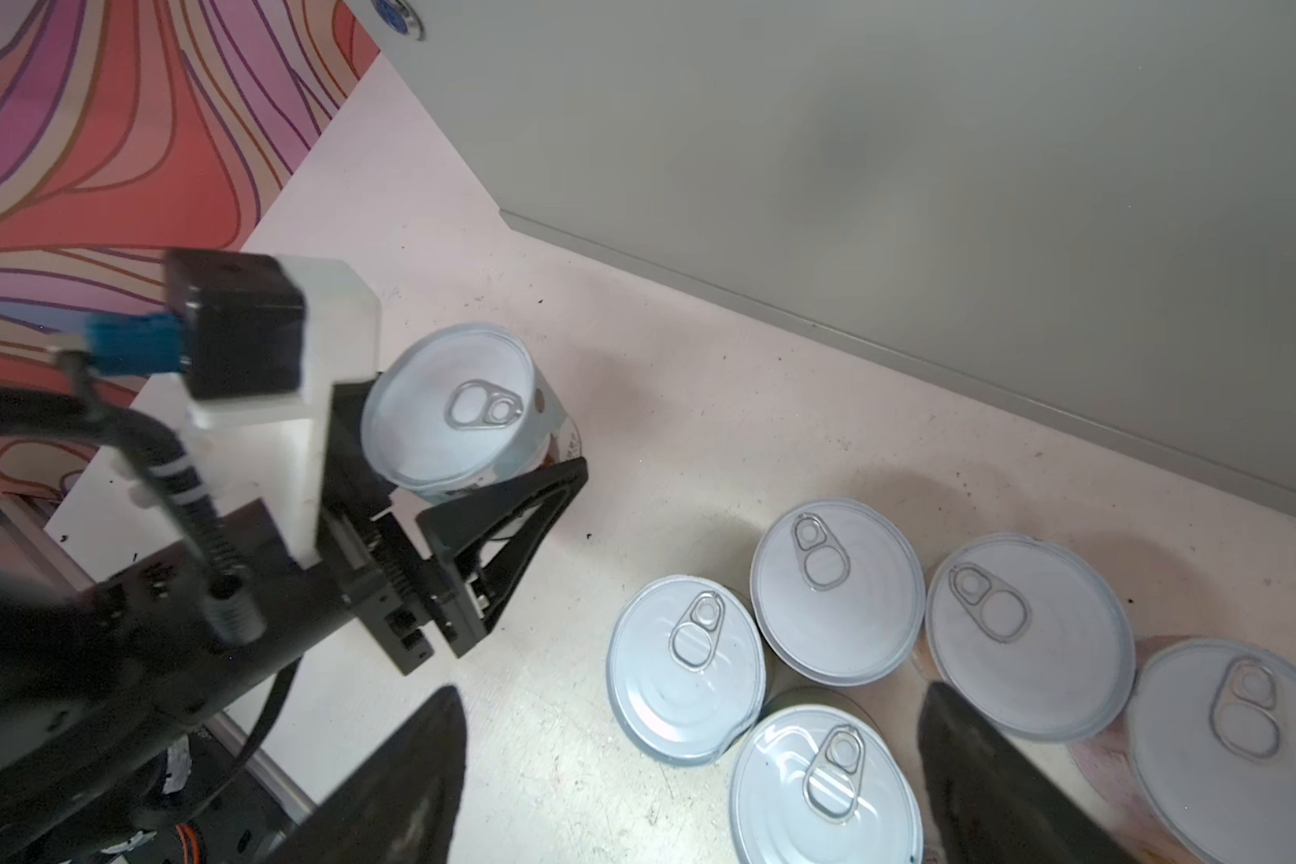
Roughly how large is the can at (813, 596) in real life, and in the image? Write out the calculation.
Real span ~ 7.4 cm
Endpoints: (754, 606), (922, 579)
Apparent span = sqrt((922 - 754)**2 + (606 - 579)**2) = 170 px
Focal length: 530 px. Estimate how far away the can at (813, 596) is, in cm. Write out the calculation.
Distance from the camera = focal length * real span / apparent span = 530 * 7.4 / 170 = 23.1 cm
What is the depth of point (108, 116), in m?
0.44
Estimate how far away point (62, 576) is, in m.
0.41
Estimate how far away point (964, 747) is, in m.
0.08
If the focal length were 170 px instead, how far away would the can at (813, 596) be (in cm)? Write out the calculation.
Distance from the camera = focal length * real span / apparent span = 170 * 7.4 / 170 = 7.4 cm
